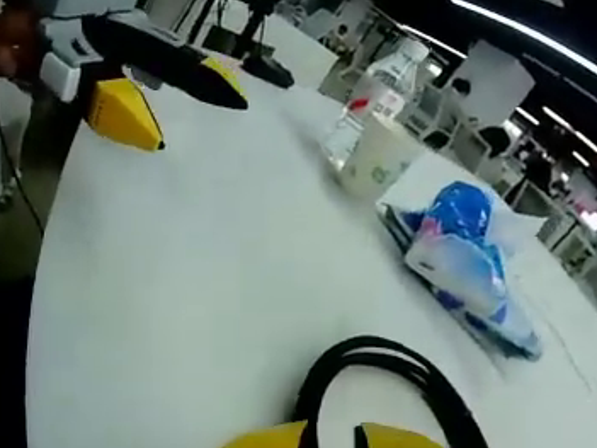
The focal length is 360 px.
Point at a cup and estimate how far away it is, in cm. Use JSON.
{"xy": [386, 149], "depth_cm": 34.8}
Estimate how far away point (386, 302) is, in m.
0.279
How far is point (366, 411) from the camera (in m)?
0.189
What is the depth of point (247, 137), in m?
0.368
